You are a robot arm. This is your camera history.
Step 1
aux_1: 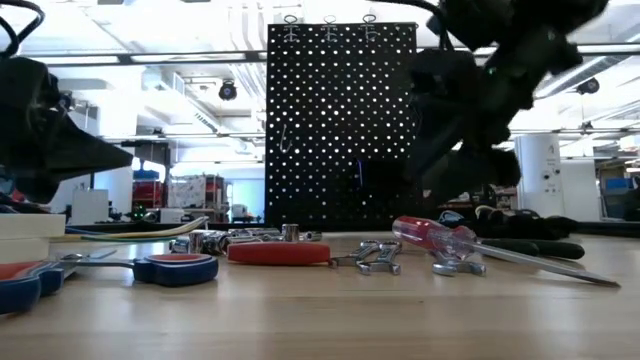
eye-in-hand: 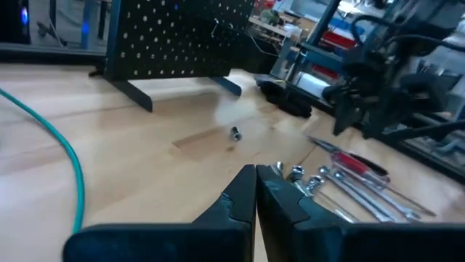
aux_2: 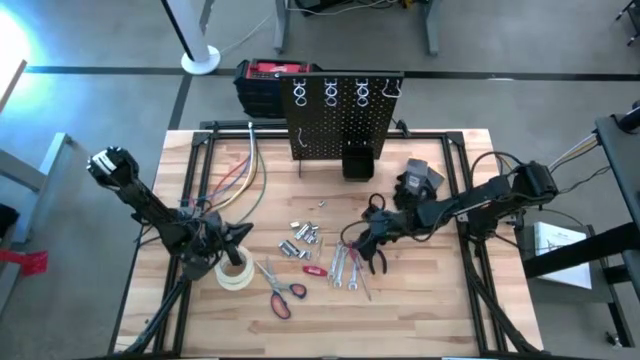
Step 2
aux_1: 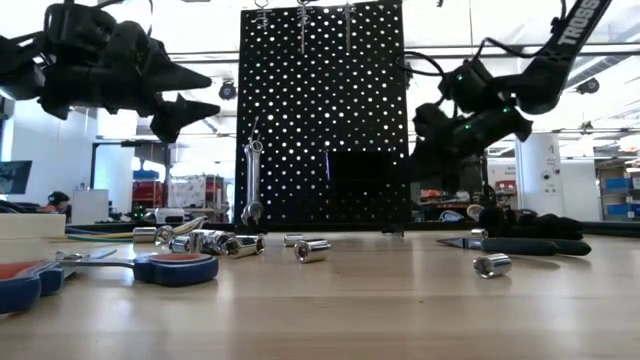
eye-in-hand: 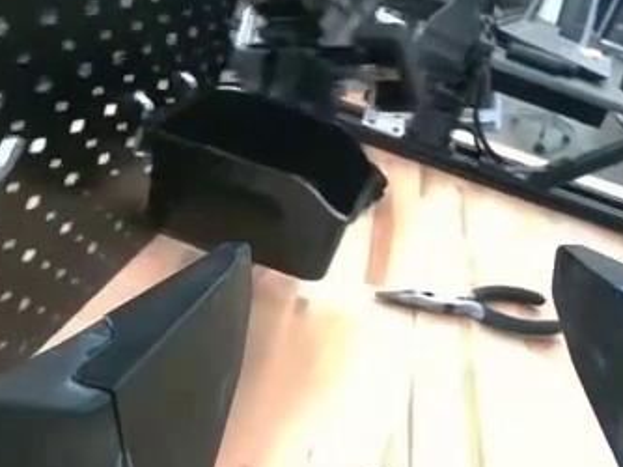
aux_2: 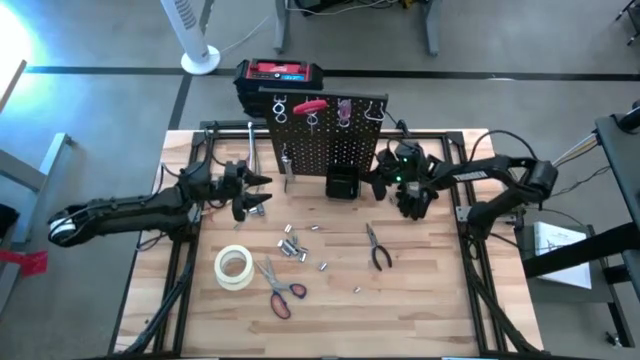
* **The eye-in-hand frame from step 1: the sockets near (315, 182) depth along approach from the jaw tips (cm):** 14.9
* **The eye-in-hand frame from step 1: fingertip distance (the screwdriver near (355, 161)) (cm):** 35.5
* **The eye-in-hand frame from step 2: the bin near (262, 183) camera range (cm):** 28.7
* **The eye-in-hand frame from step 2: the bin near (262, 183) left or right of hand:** left
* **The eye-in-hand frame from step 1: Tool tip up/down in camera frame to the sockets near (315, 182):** down
